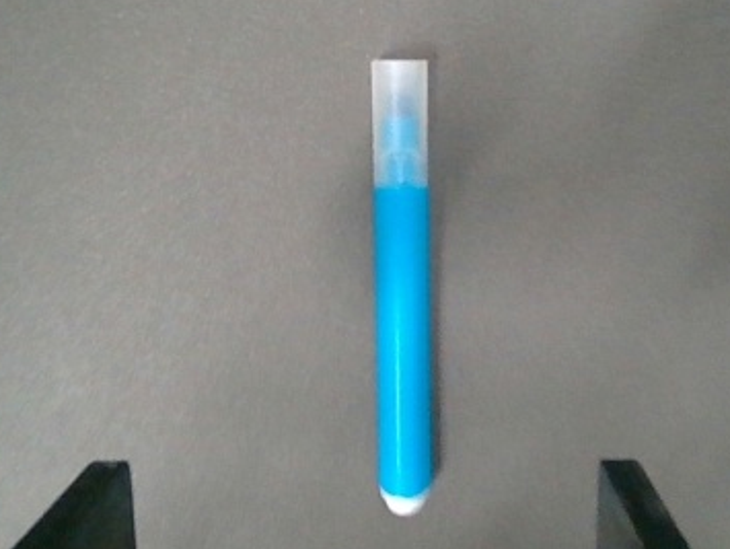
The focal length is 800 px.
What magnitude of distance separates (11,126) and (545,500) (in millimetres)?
195

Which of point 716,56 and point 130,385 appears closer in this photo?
point 716,56

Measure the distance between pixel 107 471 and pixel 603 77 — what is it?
0.159 metres

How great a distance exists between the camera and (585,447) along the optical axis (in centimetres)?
24.3

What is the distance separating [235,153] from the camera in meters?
0.229

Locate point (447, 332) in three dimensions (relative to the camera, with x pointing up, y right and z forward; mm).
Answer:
(-17, 25, 238)

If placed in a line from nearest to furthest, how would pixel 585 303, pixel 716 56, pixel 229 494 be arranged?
pixel 716 56 < pixel 585 303 < pixel 229 494

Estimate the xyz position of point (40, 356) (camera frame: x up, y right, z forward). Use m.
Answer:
(-0.025, -0.098, 0.249)

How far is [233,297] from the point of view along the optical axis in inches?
9.42

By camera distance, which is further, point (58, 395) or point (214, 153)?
point (58, 395)

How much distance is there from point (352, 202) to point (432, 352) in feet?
0.167

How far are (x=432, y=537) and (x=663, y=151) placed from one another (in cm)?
13.7

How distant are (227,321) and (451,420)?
0.242ft

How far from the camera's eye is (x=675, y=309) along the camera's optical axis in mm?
230

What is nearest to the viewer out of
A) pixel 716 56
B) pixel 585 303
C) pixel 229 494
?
pixel 716 56

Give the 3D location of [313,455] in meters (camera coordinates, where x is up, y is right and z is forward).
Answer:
(-0.055, -0.015, 0.250)

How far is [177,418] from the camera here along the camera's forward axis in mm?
250

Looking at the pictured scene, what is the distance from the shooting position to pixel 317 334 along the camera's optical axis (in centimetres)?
24.1

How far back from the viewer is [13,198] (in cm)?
23.7

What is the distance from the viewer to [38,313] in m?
0.245

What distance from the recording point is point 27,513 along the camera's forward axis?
26.2cm
